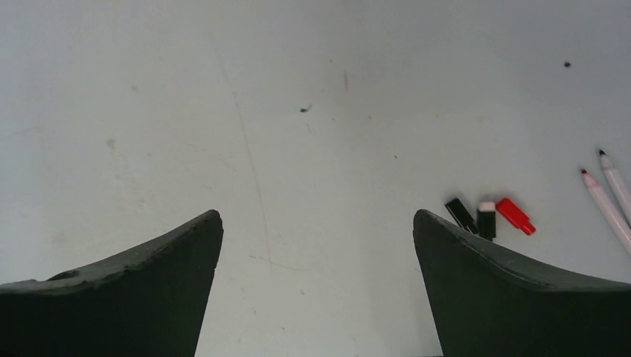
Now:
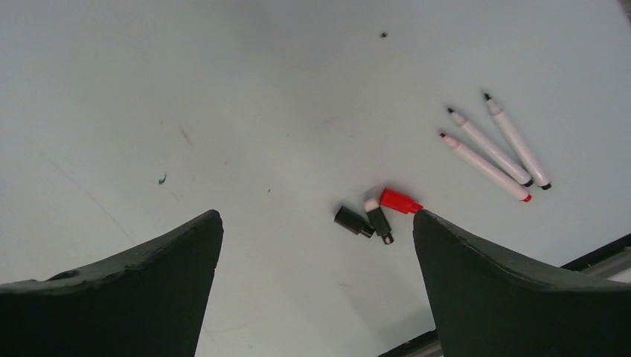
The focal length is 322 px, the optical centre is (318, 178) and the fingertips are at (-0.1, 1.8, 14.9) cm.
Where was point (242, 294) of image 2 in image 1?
[323, 240]
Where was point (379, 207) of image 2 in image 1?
[494, 211]
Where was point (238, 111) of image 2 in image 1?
[403, 77]
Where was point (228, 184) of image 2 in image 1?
[362, 136]
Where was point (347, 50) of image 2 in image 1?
[527, 65]
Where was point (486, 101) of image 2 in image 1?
out of view
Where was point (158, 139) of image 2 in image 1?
[320, 74]
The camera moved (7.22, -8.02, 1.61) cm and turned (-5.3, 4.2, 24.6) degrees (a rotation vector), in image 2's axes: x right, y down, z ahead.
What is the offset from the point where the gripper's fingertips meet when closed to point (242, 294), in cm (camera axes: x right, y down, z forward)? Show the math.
In image 1: (323, 240)
Lens distortion: small
Corrected for the turn = (323, 240) rotated by (5.3, -4.2, -24.6) degrees = (319, 208)
Disparity in y = 208 - 294 = -86 px
Pixels from centre = 208 - 178 = 30 px
Depth = (focal length × move down - pixels from centre × move ahead) / disparity = (322 × (-8.02) - 30 × 1.61) / (-86) = (-2582.44 - 48.3) / (-86) = -2630.74 / (-86) = 30.6 cm
Right of the camera = (x - centre x) × depth / focal length = (242 - 318) × 30.6 / 322 = -7.2 cm
Down from the camera = (y - centre y) × depth / focal length = (294 - 178) × 30.6 / 322 = 11.0 cm
From the fingertips = (right, down, depth) - fingertips = (-7.2, 11.0, 30.6) - (-0.1, 1.8, 14.9) = (-7.1, 9.2, 15.7) cm
Between the fingers? no
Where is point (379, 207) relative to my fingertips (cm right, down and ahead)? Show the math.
In image 1: (494, 211)
Lens distortion: small
Corrected for the turn = (494, 211) rotated by (5.3, -4.2, -24.6) degrees = (458, 112)
Disparity in y = 112 - 207 = -95 px
Pixels from centre = 112 - 178 = -66 px
Depth = (focal length × move down - pixels from centre × move ahead) / disparity = (322 × (-8.02) - (-66) × 1.61) / (-95) = (-2582.44 - (-106.26)) / (-95) = -2476.18 / (-95) = 26.1 cm
Right of the camera = (x - centre x) × depth / focal length = (379 - 318) × 26.1 / 322 = 4.9 cm
Down from the camera = (y - centre y) × depth / focal length = (207 - 178) × 26.1 / 322 = 2.4 cm
From the fingertips = (right, down, depth) - fingertips = (4.9, 2.4, 26.1) - (-0.1, 1.8, 14.9) = (5.0, 0.6, 11.2) cm
Between the fingers? no
